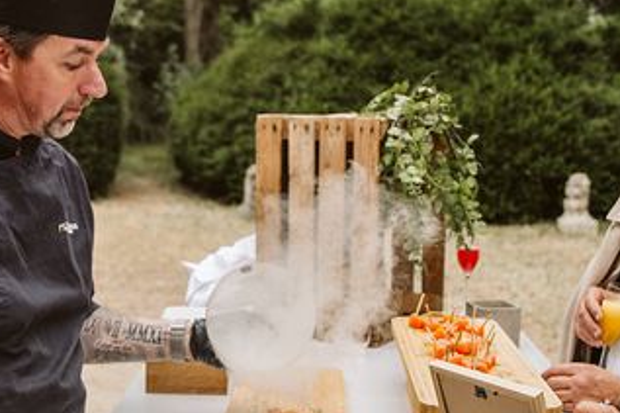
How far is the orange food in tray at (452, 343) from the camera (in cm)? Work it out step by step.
Edge pixels: (407, 325), (494, 344)
Physical size ~ 25.1 cm
Size in the image = sqrt((494 - 407)**2 + (344 - 325)**2) = 89 px
Focal length ~ 900 px
Distance from the camera = focal length * physical size / size in the image = 900 * 25.1 / 89 = 253.8 cm
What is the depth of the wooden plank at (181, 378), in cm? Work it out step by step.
Edge pixels: (144, 377), (227, 380)
Physical size ~ 24.1 cm
Size in the image = sqrt((227 - 144)**2 + (380 - 377)**2) = 83 px
Distance from the camera = focal length * physical size / size in the image = 900 * 24.1 / 83 = 261.3 cm
